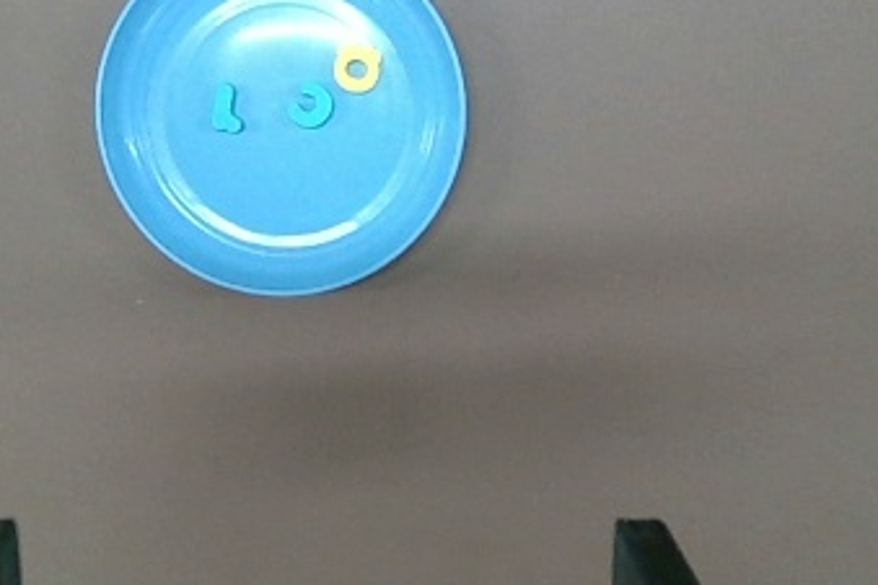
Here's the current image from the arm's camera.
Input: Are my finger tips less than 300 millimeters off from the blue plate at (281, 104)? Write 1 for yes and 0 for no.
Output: 0
